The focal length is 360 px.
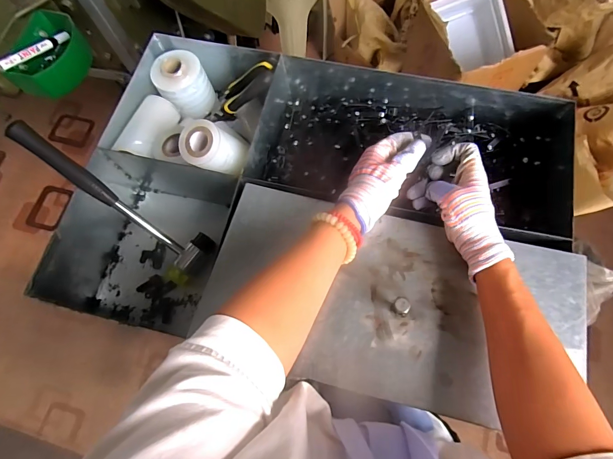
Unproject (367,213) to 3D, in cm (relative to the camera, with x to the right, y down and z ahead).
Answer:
(6.6, -1.7, 37.7)

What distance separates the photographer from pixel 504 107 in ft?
1.746

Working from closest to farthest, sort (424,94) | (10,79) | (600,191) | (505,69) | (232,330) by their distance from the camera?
(232,330) → (424,94) → (10,79) → (600,191) → (505,69)

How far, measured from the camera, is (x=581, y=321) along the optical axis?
367 mm

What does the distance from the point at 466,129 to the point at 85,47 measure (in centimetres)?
66.8

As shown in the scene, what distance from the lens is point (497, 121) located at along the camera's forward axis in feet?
1.756

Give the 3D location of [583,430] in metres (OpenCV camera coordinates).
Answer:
(0.203, 0.148, 0.253)

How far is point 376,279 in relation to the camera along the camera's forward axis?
0.405m

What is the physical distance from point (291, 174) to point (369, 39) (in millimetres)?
1030

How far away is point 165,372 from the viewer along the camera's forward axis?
23.3 centimetres

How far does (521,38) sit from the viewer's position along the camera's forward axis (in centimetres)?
103.3

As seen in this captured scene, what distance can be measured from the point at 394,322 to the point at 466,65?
1233mm

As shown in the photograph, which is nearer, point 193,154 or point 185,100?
point 193,154

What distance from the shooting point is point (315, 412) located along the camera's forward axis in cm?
29.7

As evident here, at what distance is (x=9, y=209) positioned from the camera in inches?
59.59

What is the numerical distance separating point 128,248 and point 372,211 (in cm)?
39.7

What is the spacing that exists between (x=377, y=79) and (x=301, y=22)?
846 mm

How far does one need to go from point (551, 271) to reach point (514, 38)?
0.965m

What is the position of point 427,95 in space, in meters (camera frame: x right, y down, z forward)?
(0.181, -0.200, 0.527)

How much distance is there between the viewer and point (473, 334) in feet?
1.222

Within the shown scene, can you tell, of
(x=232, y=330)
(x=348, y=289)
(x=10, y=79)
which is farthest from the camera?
(x=10, y=79)

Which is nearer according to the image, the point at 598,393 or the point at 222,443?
the point at 222,443

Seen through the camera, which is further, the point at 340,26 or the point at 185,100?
the point at 340,26
